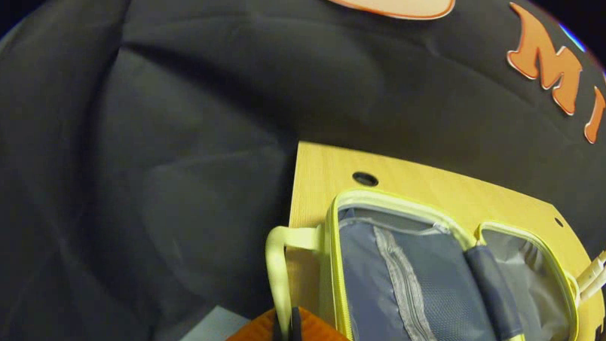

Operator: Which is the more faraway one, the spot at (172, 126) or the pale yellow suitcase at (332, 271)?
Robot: the spot at (172, 126)
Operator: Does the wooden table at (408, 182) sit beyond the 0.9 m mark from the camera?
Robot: no
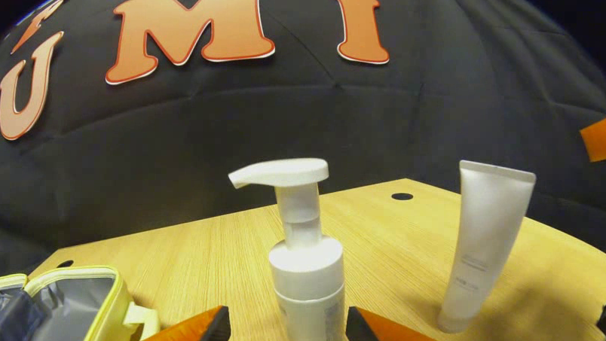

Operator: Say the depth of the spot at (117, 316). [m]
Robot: about 0.136 m
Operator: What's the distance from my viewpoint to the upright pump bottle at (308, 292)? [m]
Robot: about 0.112 m
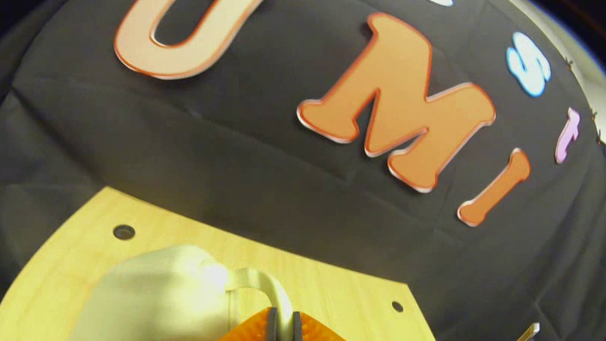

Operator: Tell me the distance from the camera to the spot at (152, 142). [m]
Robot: about 0.462 m
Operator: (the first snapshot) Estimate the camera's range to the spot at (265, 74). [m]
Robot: about 0.465 m
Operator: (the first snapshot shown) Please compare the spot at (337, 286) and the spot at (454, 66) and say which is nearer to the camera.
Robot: the spot at (337, 286)
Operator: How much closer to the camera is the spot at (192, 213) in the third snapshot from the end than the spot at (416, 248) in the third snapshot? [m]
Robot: 0.099 m
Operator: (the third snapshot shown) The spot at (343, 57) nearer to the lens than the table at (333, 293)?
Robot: yes
